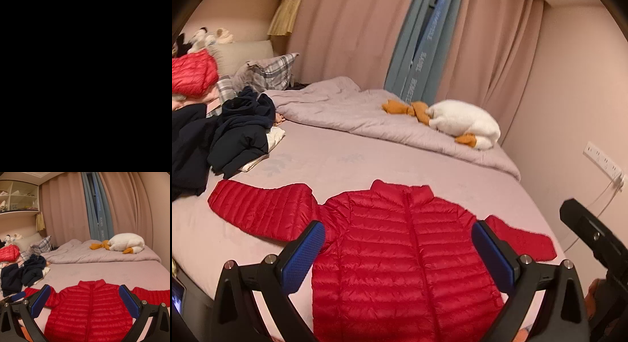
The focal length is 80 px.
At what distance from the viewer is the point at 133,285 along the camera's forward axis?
458 millimetres

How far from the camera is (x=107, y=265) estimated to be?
0.789m

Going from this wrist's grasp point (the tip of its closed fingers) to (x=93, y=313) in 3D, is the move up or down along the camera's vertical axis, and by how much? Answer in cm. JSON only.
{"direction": "down", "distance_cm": 22.1}

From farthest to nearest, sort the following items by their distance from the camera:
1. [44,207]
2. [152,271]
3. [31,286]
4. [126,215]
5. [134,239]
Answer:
1. [44,207]
2. [126,215]
3. [134,239]
4. [31,286]
5. [152,271]

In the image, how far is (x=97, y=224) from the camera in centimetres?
140.5

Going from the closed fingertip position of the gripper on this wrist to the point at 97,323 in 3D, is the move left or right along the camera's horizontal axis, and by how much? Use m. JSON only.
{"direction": "right", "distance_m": 0.054}

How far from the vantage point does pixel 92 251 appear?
107.7cm

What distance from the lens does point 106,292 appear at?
426mm

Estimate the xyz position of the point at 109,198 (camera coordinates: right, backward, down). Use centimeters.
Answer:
(43.3, -111.8, -105.3)

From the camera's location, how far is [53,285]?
60.8 centimetres

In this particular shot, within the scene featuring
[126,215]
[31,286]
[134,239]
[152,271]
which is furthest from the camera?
[126,215]

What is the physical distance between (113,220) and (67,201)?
0.985m

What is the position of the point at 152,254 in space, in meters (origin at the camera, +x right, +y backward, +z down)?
(0.763, -0.686, -0.043)

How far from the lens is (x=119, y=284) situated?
1.652 feet

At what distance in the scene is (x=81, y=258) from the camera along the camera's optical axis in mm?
926

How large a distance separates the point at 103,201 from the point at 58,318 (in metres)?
1.633

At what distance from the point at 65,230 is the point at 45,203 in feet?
2.876

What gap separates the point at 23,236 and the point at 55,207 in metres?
0.894

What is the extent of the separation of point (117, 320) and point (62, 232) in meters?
1.714

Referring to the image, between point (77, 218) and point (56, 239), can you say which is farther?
point (56, 239)

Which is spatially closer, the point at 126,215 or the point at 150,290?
the point at 150,290

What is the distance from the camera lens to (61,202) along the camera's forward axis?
1.346 metres

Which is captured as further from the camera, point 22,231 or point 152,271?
point 22,231

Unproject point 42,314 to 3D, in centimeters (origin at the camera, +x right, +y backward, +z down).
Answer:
(-24.9, -33.2, 33.1)

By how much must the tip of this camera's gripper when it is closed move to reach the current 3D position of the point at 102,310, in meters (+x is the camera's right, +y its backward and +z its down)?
(0.081, -0.194, 0.212)

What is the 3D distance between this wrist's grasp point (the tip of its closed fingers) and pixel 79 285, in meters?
0.426

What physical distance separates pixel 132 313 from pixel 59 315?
0.387m
